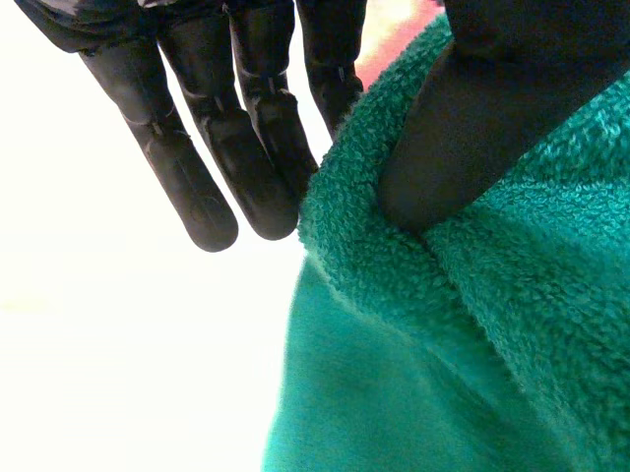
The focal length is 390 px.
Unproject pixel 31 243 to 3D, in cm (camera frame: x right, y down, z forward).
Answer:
(-38.5, 0.6, 51.8)

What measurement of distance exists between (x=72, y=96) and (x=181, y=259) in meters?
0.309

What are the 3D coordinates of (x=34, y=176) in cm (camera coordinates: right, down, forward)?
(-39.1, -8.7, 53.2)

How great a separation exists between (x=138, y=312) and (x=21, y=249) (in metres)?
0.195

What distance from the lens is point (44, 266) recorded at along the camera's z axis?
0.524 metres

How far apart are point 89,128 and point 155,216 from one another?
16.5cm

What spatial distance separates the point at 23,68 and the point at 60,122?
8.2 centimetres

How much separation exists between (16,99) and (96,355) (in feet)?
1.230

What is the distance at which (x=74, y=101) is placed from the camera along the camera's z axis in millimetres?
582

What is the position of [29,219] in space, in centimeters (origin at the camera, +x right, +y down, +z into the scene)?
(-39.0, -2.7, 52.0)

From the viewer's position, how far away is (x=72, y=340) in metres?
0.532

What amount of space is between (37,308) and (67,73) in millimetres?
352

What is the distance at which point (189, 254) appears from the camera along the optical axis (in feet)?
1.718

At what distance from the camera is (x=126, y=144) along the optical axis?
2.055 feet

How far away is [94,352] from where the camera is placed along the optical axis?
0.470m

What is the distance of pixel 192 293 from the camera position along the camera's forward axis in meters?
0.398

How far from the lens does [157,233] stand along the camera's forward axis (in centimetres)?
63.9

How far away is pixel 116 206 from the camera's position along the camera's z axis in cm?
60.1
